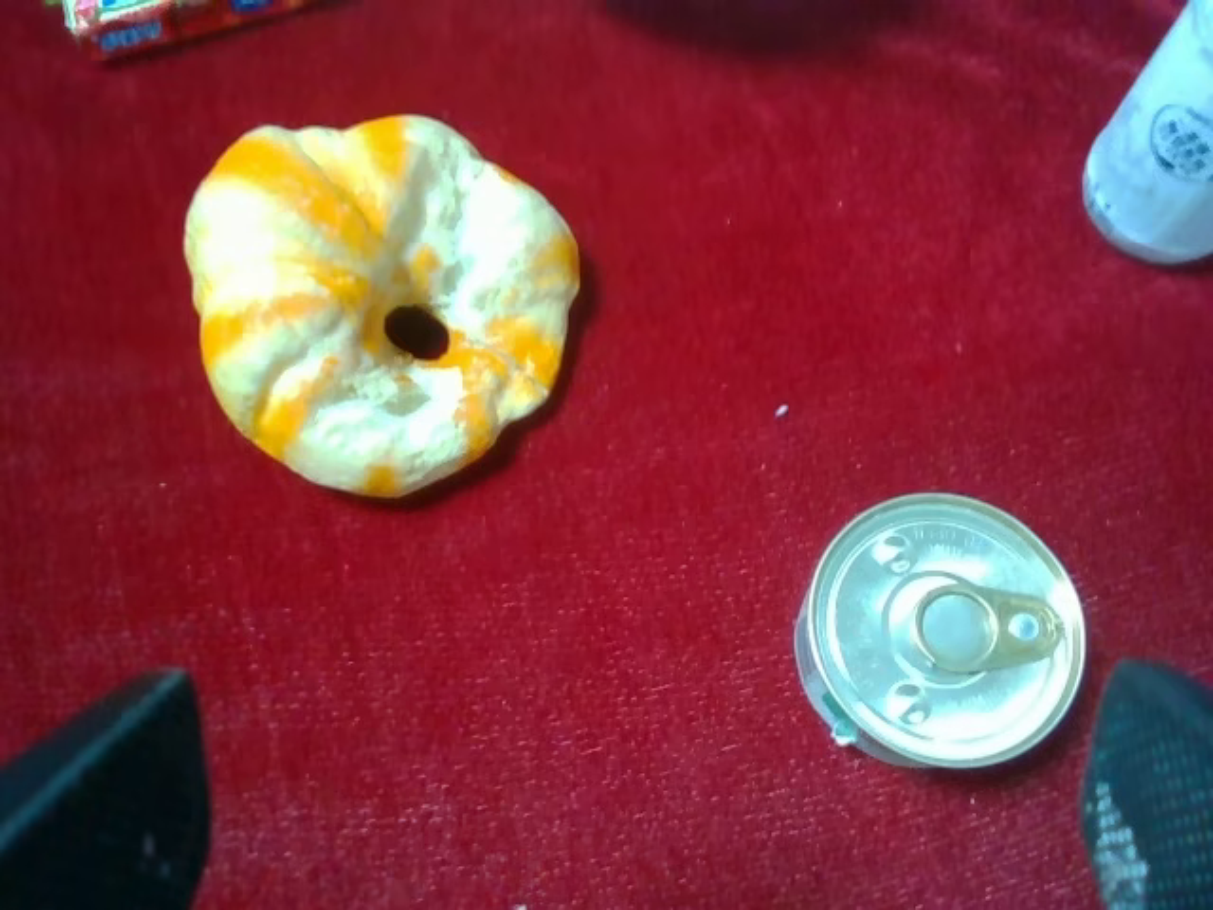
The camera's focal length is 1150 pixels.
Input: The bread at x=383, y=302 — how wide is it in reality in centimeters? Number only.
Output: 10.1
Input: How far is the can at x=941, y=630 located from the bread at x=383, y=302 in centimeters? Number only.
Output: 16.7
